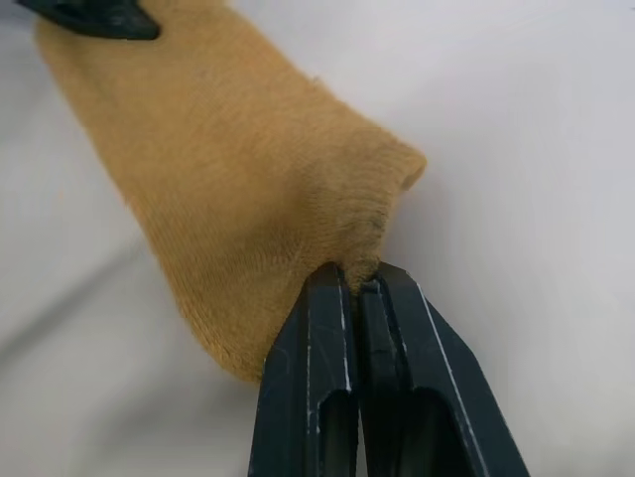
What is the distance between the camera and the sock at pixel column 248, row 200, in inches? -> 4.3 in
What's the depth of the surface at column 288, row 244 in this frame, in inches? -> 4.0 in
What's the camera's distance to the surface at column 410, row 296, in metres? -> 0.072 m
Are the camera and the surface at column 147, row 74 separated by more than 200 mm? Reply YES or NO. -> NO
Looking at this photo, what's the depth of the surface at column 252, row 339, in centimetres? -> 9.0 cm
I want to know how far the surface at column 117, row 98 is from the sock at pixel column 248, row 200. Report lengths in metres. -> 0.065 m
